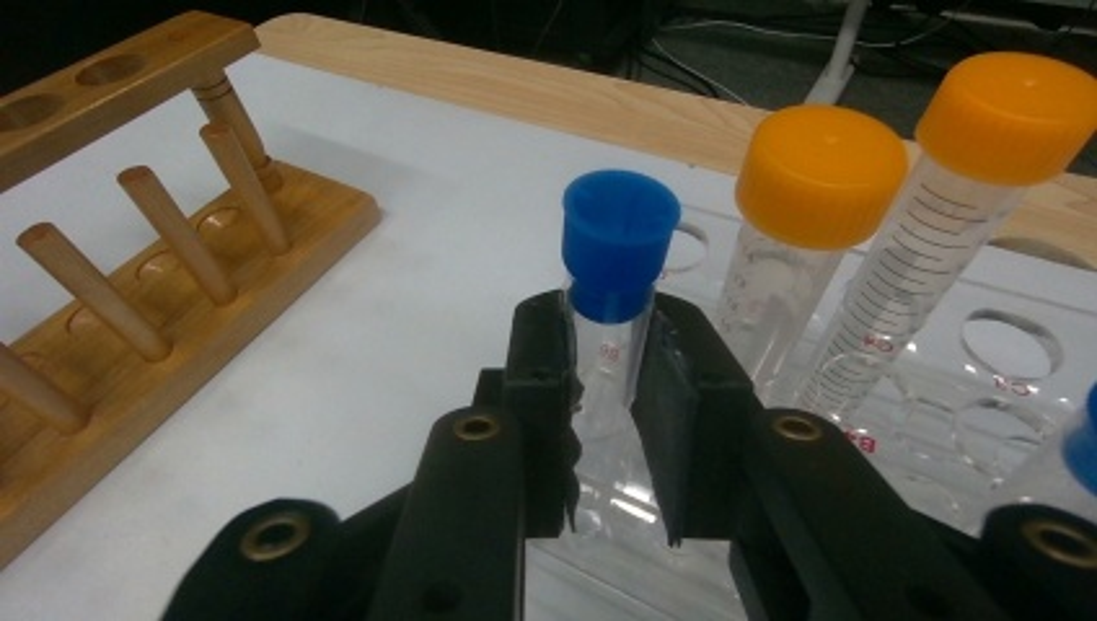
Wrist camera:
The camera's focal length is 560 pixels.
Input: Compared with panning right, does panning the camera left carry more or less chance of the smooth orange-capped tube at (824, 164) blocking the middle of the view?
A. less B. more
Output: A
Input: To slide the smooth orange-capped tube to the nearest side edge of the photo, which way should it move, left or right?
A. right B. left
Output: A
